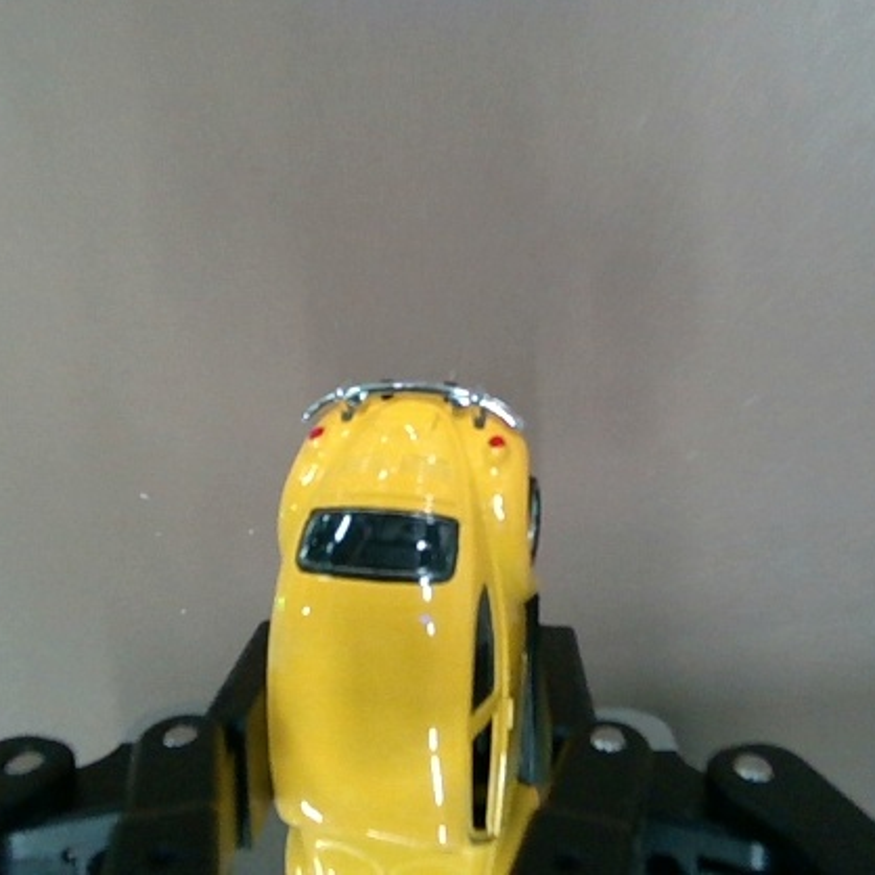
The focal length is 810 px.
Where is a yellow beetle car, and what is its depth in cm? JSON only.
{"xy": [407, 737], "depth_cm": 12.1}
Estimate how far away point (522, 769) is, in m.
0.14
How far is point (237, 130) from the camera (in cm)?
20.7
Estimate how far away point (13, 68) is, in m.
0.22
